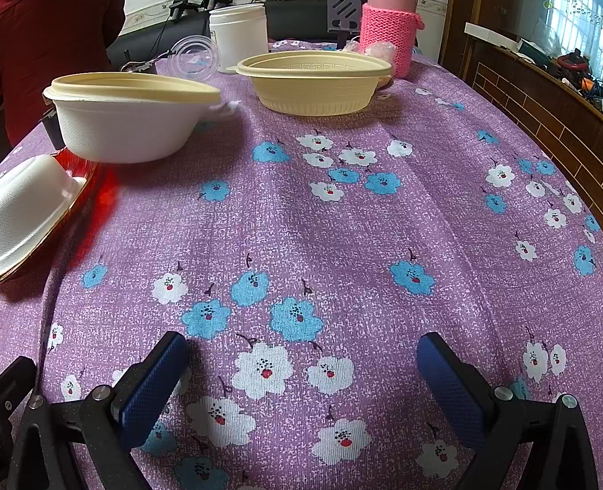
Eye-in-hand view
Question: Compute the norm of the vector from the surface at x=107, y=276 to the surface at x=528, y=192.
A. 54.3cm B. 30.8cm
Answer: B

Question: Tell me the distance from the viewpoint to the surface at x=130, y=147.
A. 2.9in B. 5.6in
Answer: B

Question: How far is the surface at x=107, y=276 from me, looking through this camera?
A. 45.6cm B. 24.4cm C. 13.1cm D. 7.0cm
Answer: C

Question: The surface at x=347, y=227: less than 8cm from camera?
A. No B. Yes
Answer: A

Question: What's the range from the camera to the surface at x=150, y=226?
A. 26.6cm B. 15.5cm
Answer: B

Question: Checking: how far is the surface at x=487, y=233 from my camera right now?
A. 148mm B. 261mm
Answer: A

